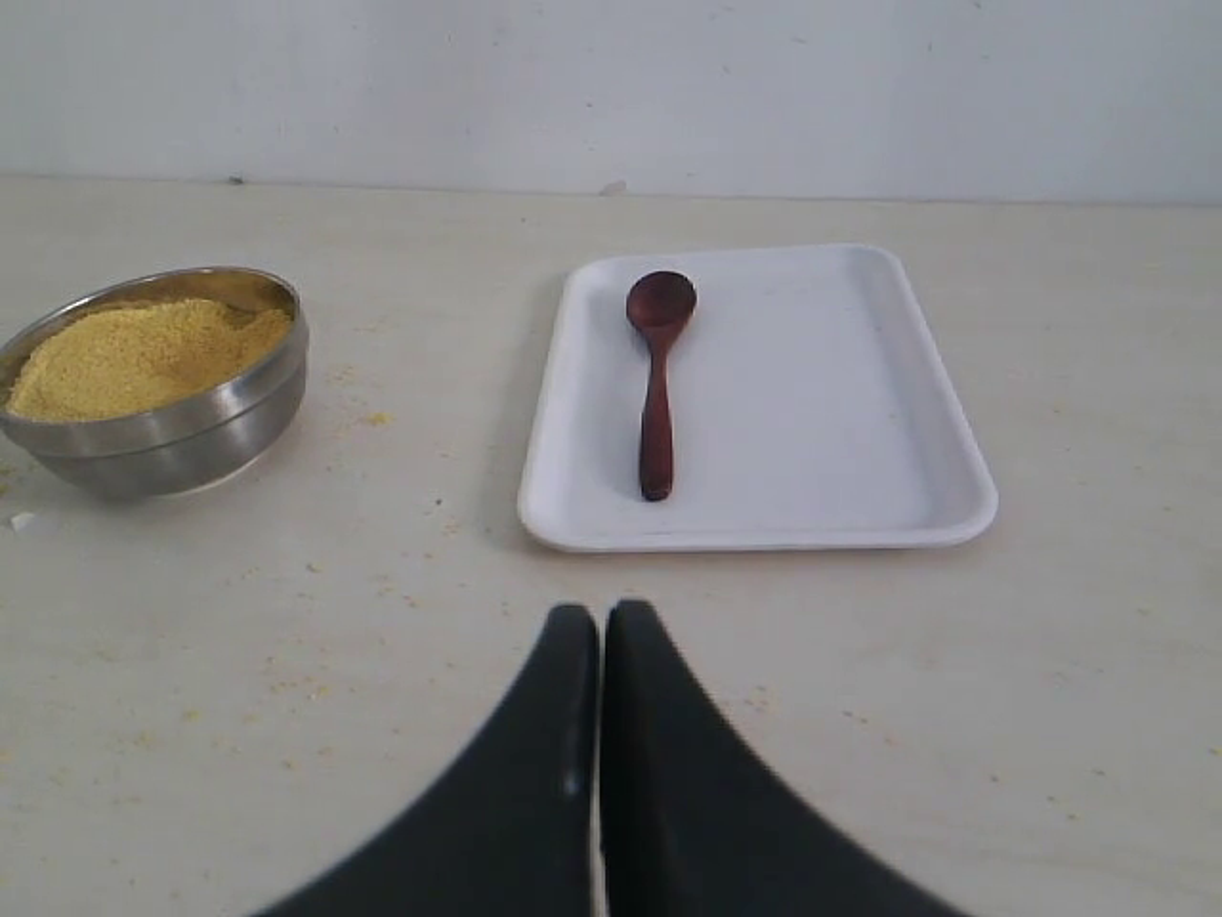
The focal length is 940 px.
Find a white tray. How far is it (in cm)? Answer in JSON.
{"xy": [825, 434], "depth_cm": 44.0}
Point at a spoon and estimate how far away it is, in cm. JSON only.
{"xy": [663, 295], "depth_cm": 52.9}
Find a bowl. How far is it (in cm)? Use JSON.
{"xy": [188, 444], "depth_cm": 40.4}
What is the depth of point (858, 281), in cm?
55.3
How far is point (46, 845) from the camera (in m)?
0.30
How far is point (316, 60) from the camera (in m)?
0.69
